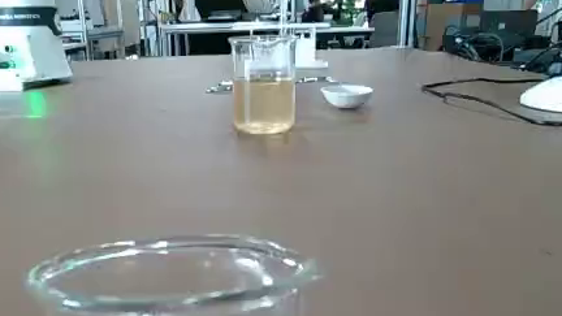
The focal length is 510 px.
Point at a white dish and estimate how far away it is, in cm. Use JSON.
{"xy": [346, 96], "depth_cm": 65.1}
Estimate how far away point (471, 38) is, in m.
1.302
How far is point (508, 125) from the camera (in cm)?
56.4
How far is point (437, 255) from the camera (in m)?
0.272
